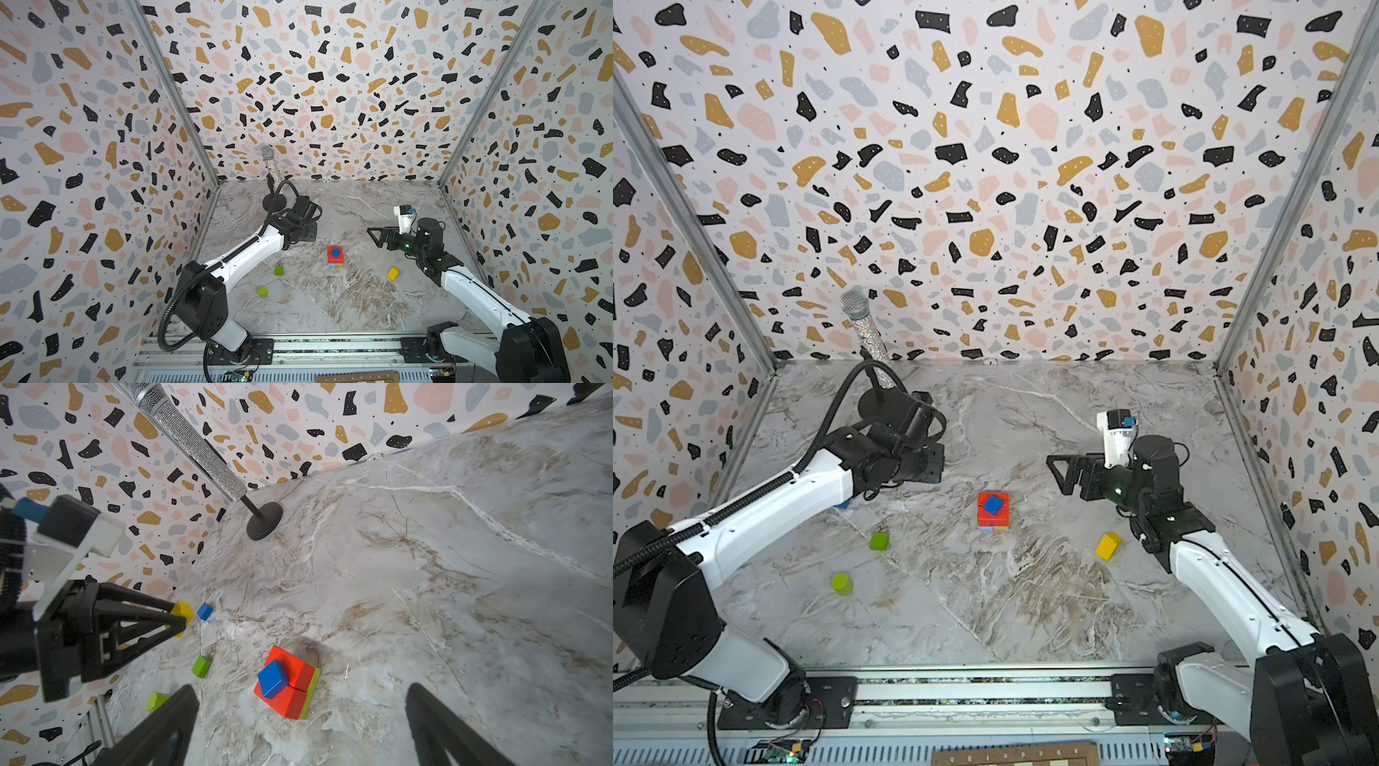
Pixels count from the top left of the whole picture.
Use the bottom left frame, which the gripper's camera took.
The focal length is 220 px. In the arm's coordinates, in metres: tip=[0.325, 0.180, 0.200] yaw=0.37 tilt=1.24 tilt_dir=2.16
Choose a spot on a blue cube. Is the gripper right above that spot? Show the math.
Blue cube: at (274, 679)
Where the gripper would land: (398, 735)
Gap right in the image ≈ -0.114 m
Gap up in the image ≈ 0.053 m
Image right, in the arm's axes = (cos(yaw), sin(yaw)) = (cos(0.37), sin(0.37)) = (0.932, 0.362)
Image up, in the arm's axes = (-sin(yaw), cos(yaw)) = (-0.362, 0.932)
Move = gap right * image right + gap up * image up = -0.114 * (0.932, 0.362) + 0.053 * (-0.362, 0.932) = (-0.125, 0.008) m
Target = tip + move = (0.325, 0.180) + (-0.125, 0.008) = (0.200, 0.188) m
Distance to move = sqrt((-0.125)^2 + 0.008^2) = 0.125 m
Lined up (within 0.02 m)? 0.125 >= 0.02, so no
